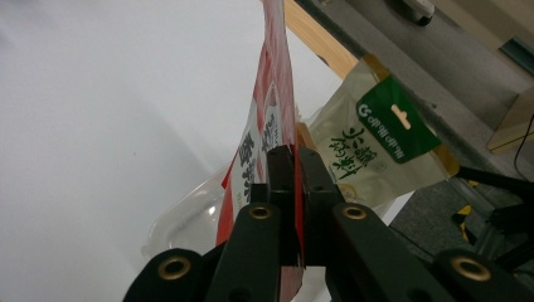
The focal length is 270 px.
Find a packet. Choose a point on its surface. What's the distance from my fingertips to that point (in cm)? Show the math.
Where the fingertips would meet: at (288, 166), depth: about 11.2 cm
Packet: at (386, 156), depth: about 26.5 cm
Ahead = object depth - fingertip depth = 26.5 - 11.2 = 15.3 cm
Right of the fingertips: about 10.7 cm
Down from the fingertips: about -0.1 cm
Distance = sqrt(ahead^2 + right^2 + down^2) = sqrt(15.3^2 + 10.7^2 + (-0.1)^2) = 18.7 cm
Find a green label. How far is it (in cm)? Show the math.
Pixel: (388, 116)
Opposite edges: (371, 90), (417, 155)
Span in pixels = sqrt((417 - 371)^2 + (155 - 90)^2) = 80 px
Actual span: about 7.0 cm
Depth = focal length * actual span / span in pixels = 270 * 7.0 / 80 = 23.6 cm
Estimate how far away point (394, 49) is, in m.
1.49
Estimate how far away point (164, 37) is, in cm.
41.0
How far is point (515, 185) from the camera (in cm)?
101.5
